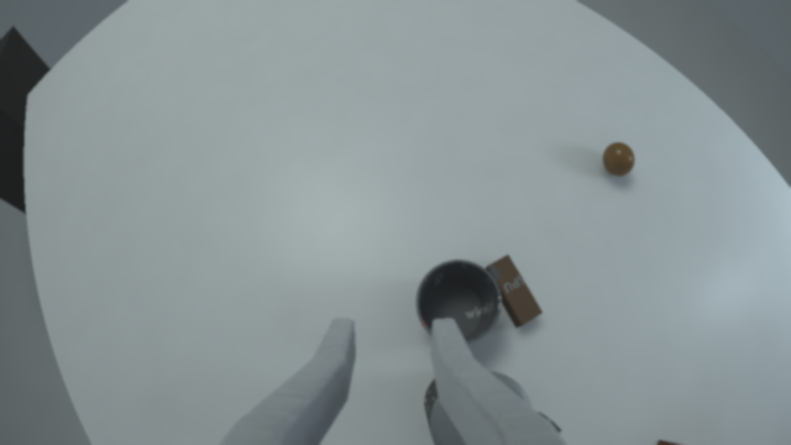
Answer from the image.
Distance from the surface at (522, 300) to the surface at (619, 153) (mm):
214
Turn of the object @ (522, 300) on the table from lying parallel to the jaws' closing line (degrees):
63
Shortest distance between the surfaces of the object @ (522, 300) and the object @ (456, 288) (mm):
15
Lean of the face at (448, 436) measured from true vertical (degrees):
90
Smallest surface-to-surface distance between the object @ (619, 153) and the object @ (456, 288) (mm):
220
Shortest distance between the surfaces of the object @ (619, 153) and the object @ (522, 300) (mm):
179
